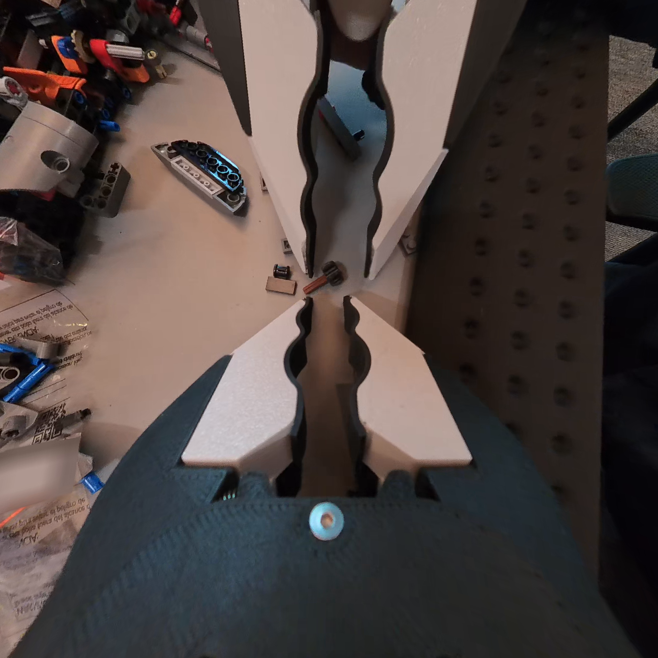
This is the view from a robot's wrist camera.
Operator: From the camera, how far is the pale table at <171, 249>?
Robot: 15.8 centimeters.
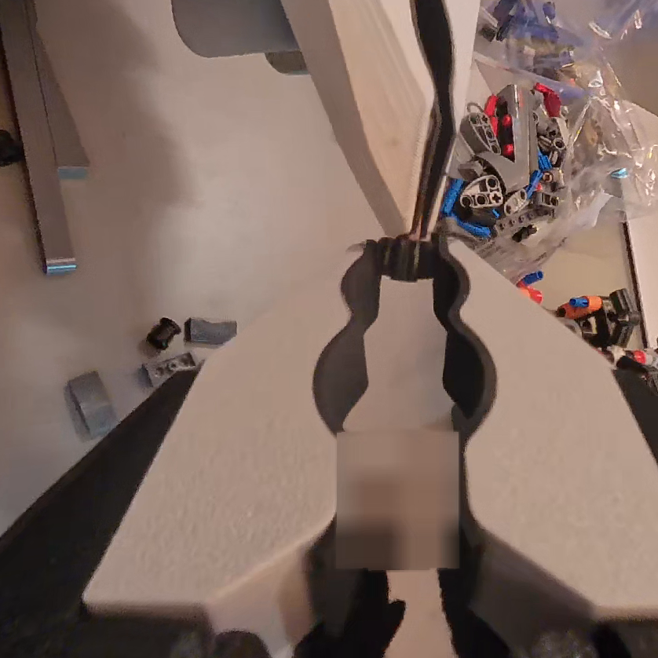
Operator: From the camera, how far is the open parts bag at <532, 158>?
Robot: 31.7 centimeters.
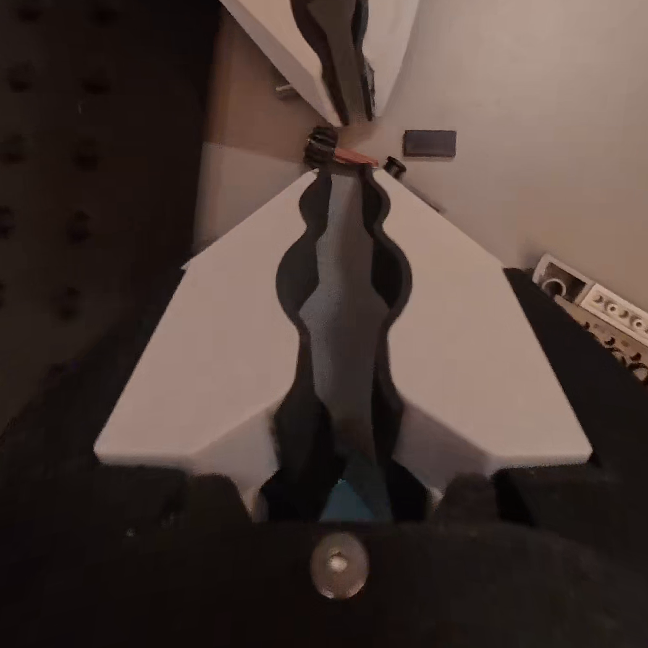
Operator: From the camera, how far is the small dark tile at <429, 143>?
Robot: 14.6 centimeters.
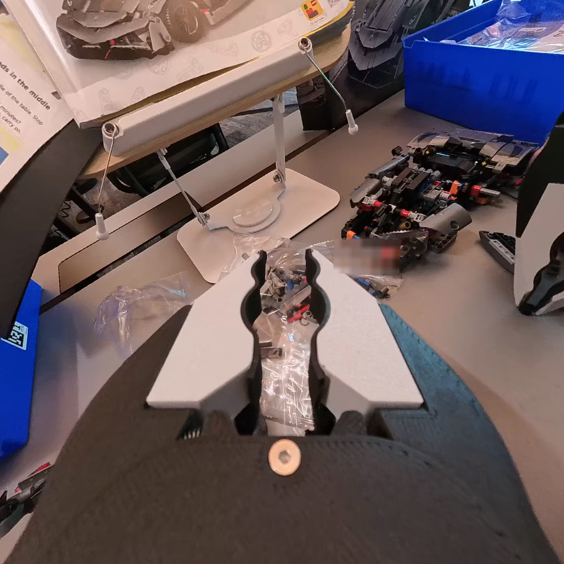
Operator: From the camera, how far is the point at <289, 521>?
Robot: 4.2 centimeters.
